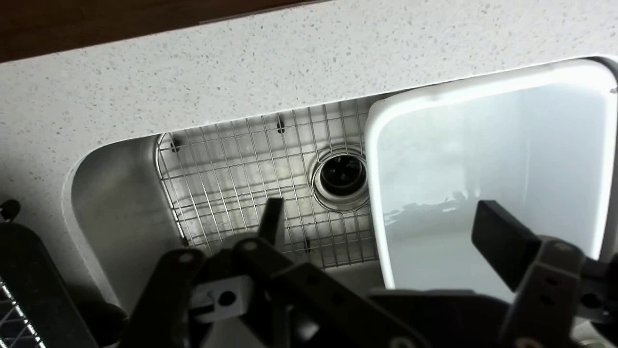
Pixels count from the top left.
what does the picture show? A top-down view of a metal sink with a wire rack and a white tub in it, set in a speckled light counter, with dark gripper parts in the foreground.
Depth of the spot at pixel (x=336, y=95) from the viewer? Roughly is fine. 378 mm
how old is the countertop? I can't tell the countertop's age from a photo.
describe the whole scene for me The camera looks down at a stainless steel sink set in a pale speckled counter. A wire rack lies on the bottom around a round drain opening, and a white plastic tub sits on the right side. Black gripper fingers reach in from the bottom edge, and there's a dark brown surface at the top left.
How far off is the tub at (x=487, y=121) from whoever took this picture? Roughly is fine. 589 mm
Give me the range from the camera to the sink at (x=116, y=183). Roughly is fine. 526 mm
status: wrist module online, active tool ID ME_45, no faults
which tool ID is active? ME_45
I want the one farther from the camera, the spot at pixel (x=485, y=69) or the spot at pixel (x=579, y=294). The spot at pixel (x=485, y=69)
